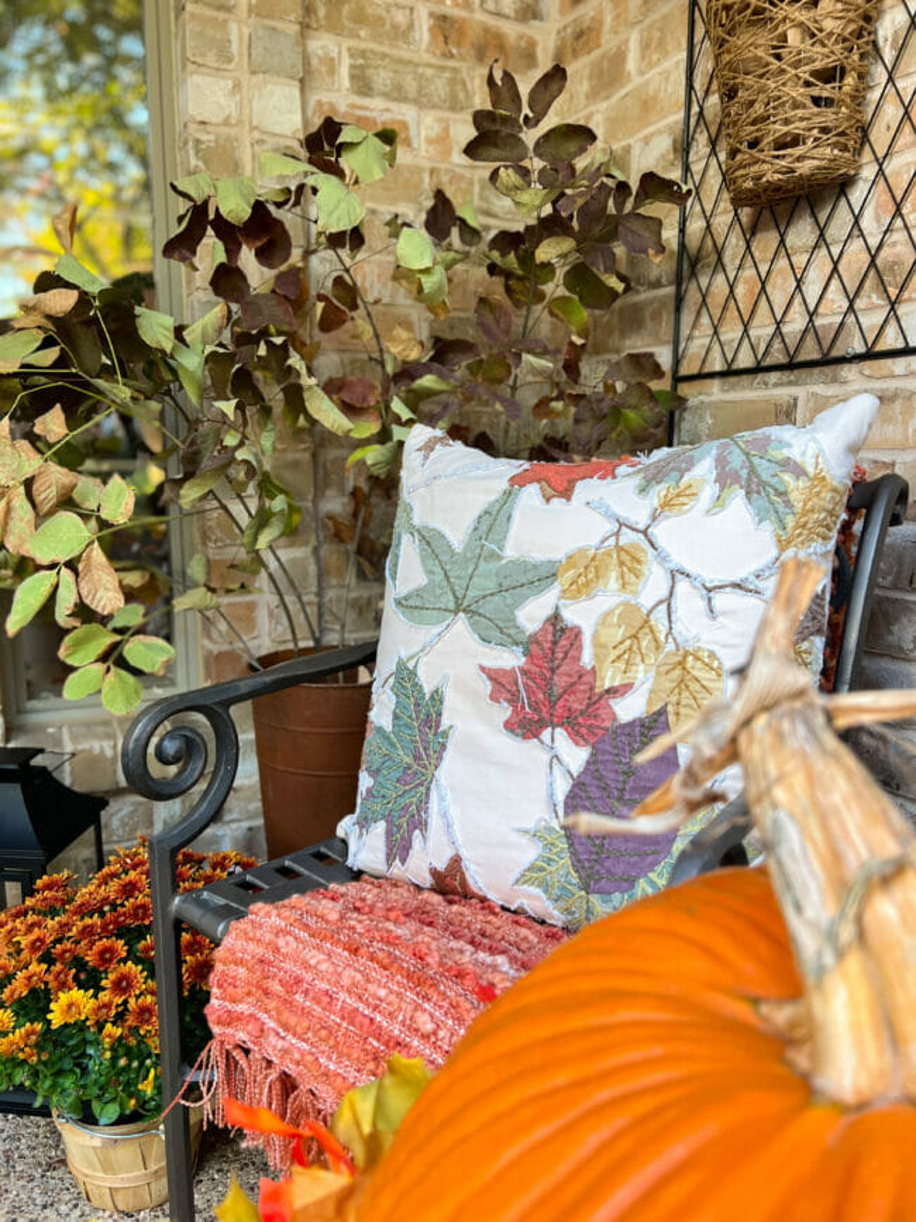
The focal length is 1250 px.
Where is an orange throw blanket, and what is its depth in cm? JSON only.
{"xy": [353, 991], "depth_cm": 126.3}
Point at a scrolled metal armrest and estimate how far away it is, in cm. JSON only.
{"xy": [223, 729], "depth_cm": 157.9}
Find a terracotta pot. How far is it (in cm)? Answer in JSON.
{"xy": [309, 756], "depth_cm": 190.5}
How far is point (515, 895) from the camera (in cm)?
137.1
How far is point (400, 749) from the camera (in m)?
1.47
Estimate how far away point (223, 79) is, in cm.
204.5
